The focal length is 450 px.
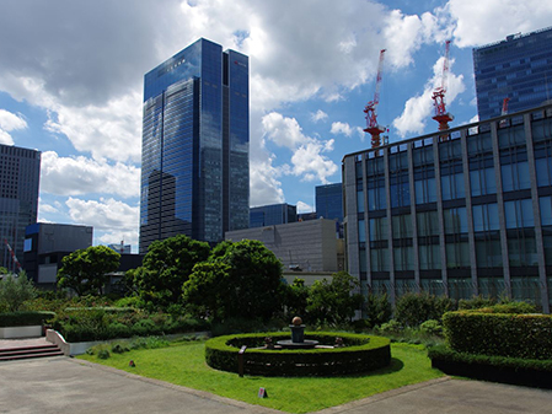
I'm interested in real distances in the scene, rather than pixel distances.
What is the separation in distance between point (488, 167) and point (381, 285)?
1709cm

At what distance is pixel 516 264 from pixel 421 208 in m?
11.0

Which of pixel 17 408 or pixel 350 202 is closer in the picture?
pixel 17 408

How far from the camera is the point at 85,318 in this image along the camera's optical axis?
26948mm

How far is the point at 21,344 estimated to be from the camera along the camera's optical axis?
26586 millimetres

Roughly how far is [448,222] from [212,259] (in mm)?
25556

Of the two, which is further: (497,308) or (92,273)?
(92,273)

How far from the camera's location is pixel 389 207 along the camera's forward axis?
5232 cm

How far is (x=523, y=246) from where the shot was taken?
42553mm

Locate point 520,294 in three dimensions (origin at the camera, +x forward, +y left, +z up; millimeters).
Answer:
(42237, -22705, -8105)

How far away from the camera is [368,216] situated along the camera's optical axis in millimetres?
54191

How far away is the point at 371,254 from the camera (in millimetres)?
53515

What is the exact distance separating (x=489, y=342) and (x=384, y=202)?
119 feet

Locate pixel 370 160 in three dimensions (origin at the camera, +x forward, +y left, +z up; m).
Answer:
(54.77, -11.49, 5.68)

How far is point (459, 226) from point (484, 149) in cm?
819

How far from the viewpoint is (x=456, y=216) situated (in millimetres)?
46941

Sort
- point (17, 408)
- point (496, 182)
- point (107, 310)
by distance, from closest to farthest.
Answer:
point (17, 408), point (107, 310), point (496, 182)

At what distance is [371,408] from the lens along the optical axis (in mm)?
13062

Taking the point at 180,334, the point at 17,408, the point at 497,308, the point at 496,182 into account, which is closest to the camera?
the point at 17,408

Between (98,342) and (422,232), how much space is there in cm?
3553

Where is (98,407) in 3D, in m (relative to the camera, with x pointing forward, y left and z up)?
(13.54, 5.36, -6.07)

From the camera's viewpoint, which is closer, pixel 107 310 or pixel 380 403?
pixel 380 403

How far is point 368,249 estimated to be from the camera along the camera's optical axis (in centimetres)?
5363
